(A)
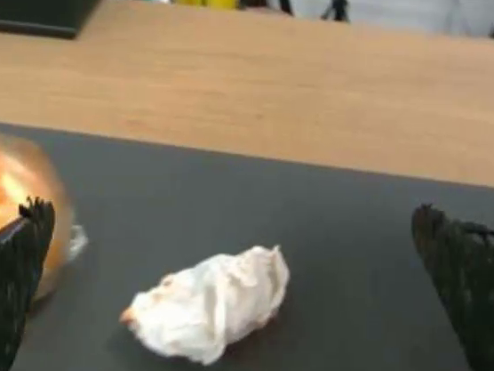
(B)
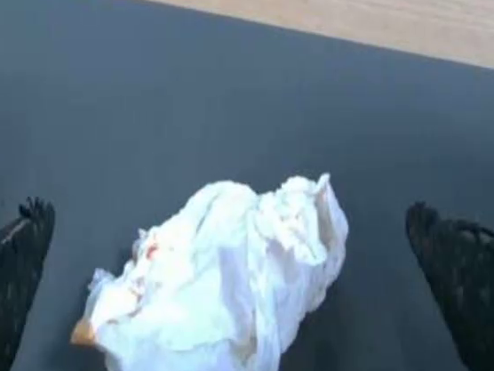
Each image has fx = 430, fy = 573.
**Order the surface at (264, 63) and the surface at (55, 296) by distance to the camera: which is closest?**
The surface at (55, 296) is nearer the lens.

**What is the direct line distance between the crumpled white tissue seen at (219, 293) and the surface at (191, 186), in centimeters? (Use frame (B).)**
~5.7 cm

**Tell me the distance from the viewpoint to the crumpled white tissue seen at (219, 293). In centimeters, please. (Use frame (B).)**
The camera is 10.0 cm from the crumpled white tissue seen at (219, 293).

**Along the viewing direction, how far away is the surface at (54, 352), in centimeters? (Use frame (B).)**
The camera is 10.8 cm from the surface at (54, 352).

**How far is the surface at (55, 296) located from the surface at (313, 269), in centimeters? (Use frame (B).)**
Roughly 7.1 cm in a straight line.

